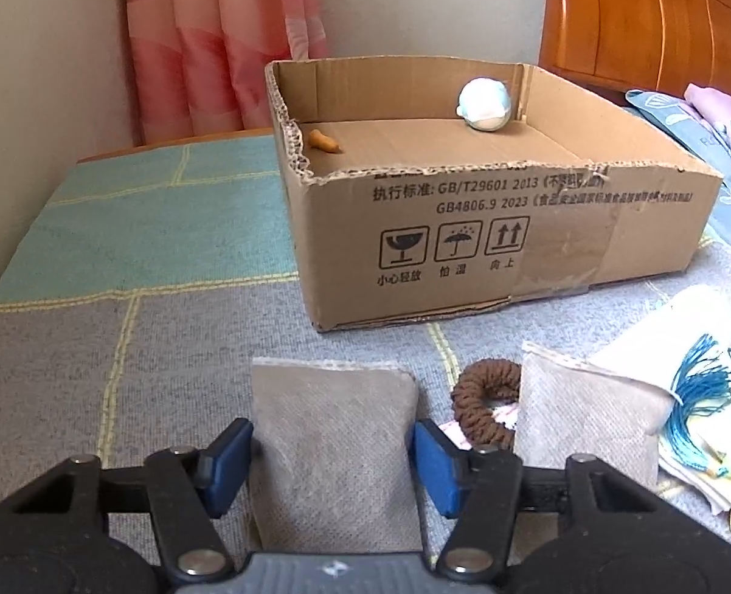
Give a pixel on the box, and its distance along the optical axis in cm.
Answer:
(492, 230), 19.0 cm

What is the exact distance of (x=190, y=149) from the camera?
36.8 cm

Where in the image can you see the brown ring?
(483,409)

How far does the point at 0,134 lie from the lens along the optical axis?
25.1 cm

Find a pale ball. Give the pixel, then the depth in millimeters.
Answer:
(484, 105), 360 millimeters

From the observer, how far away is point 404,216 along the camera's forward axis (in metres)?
0.173

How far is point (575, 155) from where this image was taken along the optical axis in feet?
1.167

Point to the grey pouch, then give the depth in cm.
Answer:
(333, 455), 13.2 cm

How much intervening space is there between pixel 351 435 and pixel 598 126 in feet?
1.072

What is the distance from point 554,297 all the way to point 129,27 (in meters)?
0.687

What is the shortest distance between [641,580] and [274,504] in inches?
4.18

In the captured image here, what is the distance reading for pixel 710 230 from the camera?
0.314 metres

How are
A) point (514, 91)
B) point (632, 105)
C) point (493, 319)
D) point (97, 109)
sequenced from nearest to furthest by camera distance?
point (493, 319)
point (514, 91)
point (97, 109)
point (632, 105)

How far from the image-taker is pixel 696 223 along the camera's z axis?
0.224m

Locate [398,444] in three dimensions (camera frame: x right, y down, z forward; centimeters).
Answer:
(1.0, 4.5, 13.4)

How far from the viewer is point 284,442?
13.5cm

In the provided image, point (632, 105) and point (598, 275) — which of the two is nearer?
point (598, 275)

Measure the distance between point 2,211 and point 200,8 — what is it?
476 millimetres

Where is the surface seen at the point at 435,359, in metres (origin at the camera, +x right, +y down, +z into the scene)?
(0.031, 0.027, 0.197)

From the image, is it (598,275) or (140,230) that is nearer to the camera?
(598,275)

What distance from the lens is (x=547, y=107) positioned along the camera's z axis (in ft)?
1.246
